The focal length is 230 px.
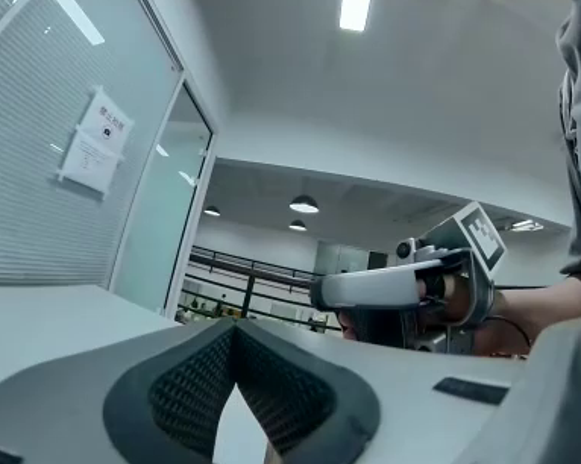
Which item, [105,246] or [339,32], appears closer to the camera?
[105,246]

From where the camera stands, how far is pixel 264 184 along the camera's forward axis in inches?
227.07

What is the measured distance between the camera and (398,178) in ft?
7.939

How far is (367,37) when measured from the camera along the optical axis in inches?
81.51

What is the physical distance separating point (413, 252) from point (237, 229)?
243.61 inches

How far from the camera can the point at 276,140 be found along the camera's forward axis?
2.487 meters

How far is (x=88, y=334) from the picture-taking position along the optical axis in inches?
20.57

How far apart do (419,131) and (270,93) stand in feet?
6.272

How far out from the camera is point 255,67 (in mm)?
2614

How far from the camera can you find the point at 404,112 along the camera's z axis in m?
2.591

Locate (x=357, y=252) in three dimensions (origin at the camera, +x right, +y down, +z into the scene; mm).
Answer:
(1926, 602, 6730)

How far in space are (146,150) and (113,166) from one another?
0.319 metres

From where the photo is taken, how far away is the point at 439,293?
180 mm

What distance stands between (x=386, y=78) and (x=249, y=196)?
4300 mm

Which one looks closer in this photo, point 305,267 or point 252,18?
point 252,18

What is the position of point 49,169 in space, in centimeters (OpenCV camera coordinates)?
(-97.7, -23.3, 59.0)

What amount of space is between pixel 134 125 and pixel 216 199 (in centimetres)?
502.6

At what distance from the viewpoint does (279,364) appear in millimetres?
79

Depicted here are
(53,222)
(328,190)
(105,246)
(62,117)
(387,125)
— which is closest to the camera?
(62,117)

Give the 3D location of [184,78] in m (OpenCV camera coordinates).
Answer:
(-0.772, -1.181, 1.373)

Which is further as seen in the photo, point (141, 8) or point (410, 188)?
point (410, 188)

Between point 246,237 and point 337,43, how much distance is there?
5001 millimetres

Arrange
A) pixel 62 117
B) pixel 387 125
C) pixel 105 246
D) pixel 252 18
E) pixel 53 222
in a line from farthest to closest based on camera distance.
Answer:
1. pixel 387 125
2. pixel 252 18
3. pixel 105 246
4. pixel 53 222
5. pixel 62 117
